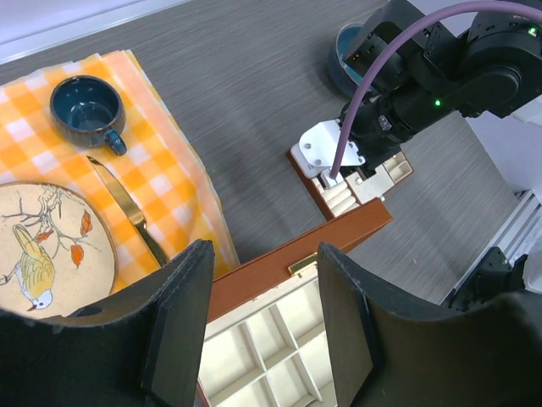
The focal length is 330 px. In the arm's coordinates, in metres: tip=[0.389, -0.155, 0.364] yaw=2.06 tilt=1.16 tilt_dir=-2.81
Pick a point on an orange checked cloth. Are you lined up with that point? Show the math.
Orange checked cloth: pixel (161, 170)
Going straight down, the gripper lands at: (181, 278)
Offset right in the image ≈ -0.039 m
Offset up in the image ≈ 0.151 m
Image right, in the arm's axes = (cos(yaw), sin(yaw)) = (cos(2.06), sin(2.06)) = (-0.470, 0.883)
Image up, in the arm's axes = (-sin(yaw), cos(yaw)) = (-0.883, -0.470)
Move = offset right * image right + offset up * image up = -0.039 * (-0.470, 0.883) + 0.151 * (-0.883, -0.470) = (-0.115, -0.105) m
Goal = tip + move = (0.389, -0.155) + (-0.115, -0.105) = (0.274, -0.260) m
Distance to move = sqrt((-0.115)^2 + (-0.105)^2) = 0.156 m
Lined up (within 0.02 m)? 0.156 >= 0.02, so no
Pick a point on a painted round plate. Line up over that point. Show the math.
Painted round plate: pixel (57, 250)
Going straight down, the gripper lands at: (181, 278)
Offset right in the image ≈ -0.153 m
Offset up in the image ≈ 0.030 m
Image right, in the arm's axes = (cos(yaw), sin(yaw)) = (cos(2.06), sin(2.06)) = (-0.470, 0.883)
Image up, in the arm's axes = (-sin(yaw), cos(yaw)) = (-0.883, -0.470)
Move = offset right * image right + offset up * image up = -0.153 * (-0.470, 0.883) + 0.030 * (-0.883, -0.470) = (0.045, -0.149) m
Goal = tip + move = (0.389, -0.155) + (0.045, -0.149) = (0.434, -0.304) m
Distance to move = sqrt(0.045^2 + (-0.149)^2) = 0.156 m
Lined up before the move (within 0.02 m)? 0.156 >= 0.02, so no
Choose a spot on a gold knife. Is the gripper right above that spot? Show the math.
Gold knife: pixel (115, 188)
Going straight down, the gripper lands at: (181, 278)
Offset right in the image ≈ -0.095 m
Offset up in the image ≈ 0.117 m
Image right, in the arm's axes = (cos(yaw), sin(yaw)) = (cos(2.06), sin(2.06)) = (-0.470, 0.883)
Image up, in the arm's axes = (-sin(yaw), cos(yaw)) = (-0.883, -0.470)
Move = offset right * image right + offset up * image up = -0.095 * (-0.470, 0.883) + 0.117 * (-0.883, -0.470) = (-0.059, -0.139) m
Goal = tip + move = (0.389, -0.155) + (-0.059, -0.139) = (0.330, -0.294) m
Distance to move = sqrt((-0.059)^2 + (-0.139)^2) = 0.151 m
Lined up (within 0.02 m)? 0.151 >= 0.02, so no
